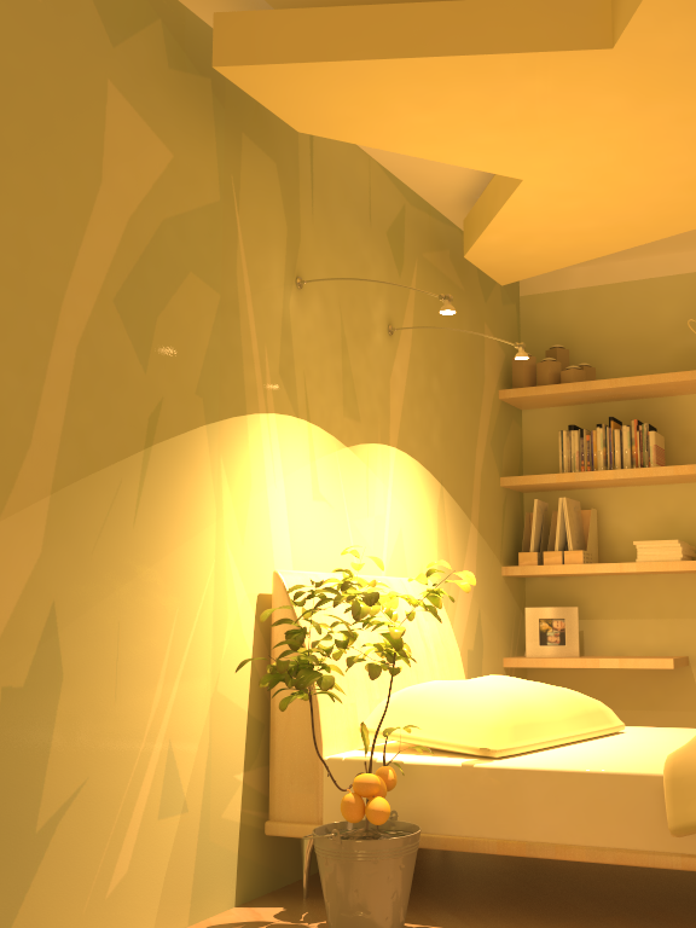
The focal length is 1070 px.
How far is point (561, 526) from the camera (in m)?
4.789
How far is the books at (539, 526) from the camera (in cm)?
486.5
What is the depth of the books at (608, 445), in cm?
477.6
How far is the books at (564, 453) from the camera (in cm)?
485.7
